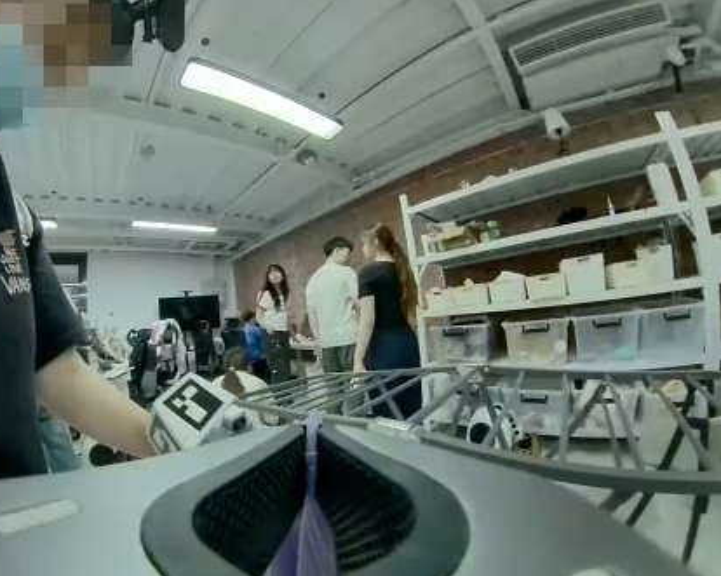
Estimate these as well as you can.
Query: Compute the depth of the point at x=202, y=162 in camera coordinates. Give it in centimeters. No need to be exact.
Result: approximately 244 cm
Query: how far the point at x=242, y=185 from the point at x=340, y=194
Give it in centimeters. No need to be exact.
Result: approximately 131 cm
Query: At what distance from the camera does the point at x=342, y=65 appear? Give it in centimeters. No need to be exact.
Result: approximately 165 cm
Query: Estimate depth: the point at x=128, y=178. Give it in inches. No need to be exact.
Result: approximately 86 in
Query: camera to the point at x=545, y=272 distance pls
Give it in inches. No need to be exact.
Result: approximately 80 in
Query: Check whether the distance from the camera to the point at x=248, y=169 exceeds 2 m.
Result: yep
